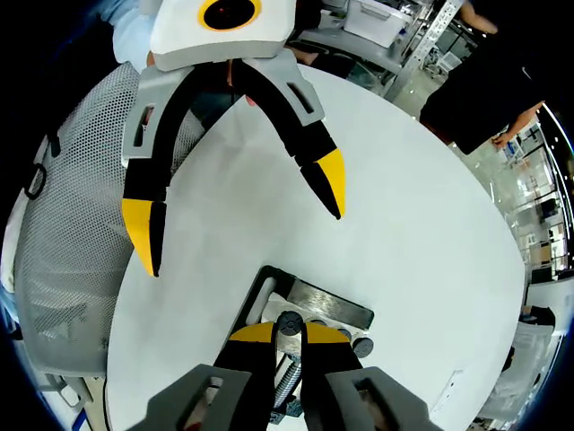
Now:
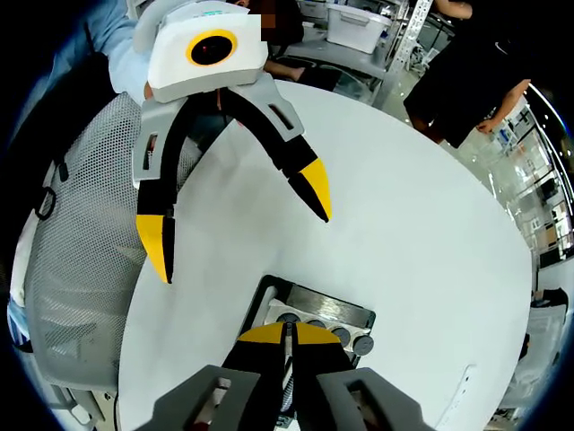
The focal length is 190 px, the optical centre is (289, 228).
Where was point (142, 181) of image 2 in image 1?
[131, 160]
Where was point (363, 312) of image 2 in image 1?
[364, 311]
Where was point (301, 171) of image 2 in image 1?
[318, 161]
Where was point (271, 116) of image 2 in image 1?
[289, 96]
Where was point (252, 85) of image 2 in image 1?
[270, 60]
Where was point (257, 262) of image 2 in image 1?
[257, 252]
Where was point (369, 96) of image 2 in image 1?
[381, 89]
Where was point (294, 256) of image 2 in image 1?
[297, 249]
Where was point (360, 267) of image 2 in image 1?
[363, 265]
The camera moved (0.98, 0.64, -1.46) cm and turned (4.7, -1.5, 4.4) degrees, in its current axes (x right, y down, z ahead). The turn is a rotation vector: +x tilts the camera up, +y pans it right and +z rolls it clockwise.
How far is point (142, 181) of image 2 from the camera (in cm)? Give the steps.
Same point in image 1: (131, 160)
Lens distortion: too large to triangulate
Estimated depth ≈ 8.7 cm
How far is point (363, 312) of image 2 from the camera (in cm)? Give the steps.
Same point in image 1: (364, 311)
Lens distortion: too large to triangulate
Estimated depth ≈ 15.4 cm
